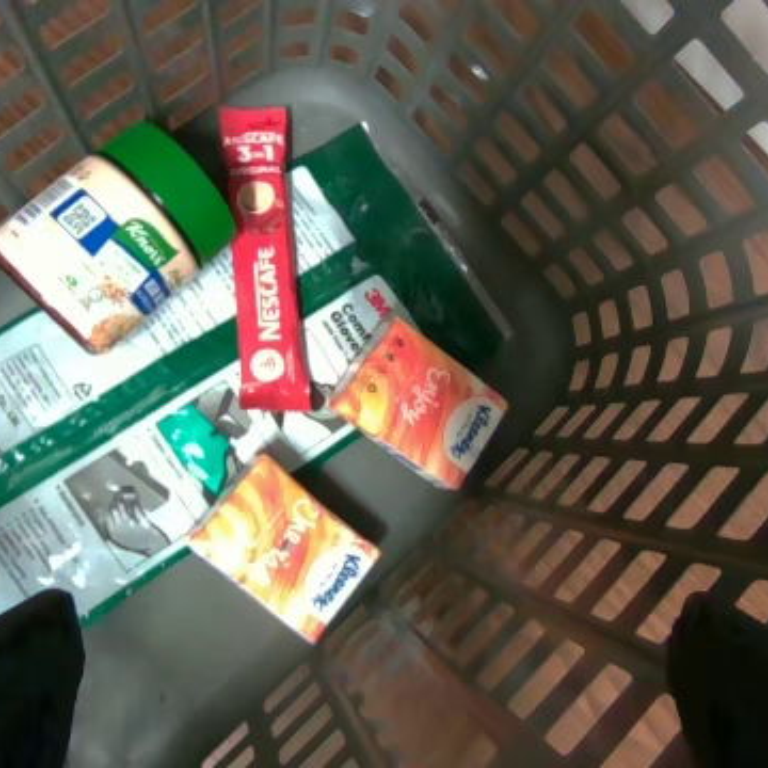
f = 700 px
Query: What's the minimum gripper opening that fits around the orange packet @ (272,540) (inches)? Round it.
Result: 2in
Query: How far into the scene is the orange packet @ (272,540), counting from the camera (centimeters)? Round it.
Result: 30cm
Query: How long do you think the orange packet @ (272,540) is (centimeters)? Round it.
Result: 7cm
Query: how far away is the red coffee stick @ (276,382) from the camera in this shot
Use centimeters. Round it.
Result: 33cm
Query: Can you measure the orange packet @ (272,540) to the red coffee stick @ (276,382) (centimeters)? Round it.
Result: 7cm
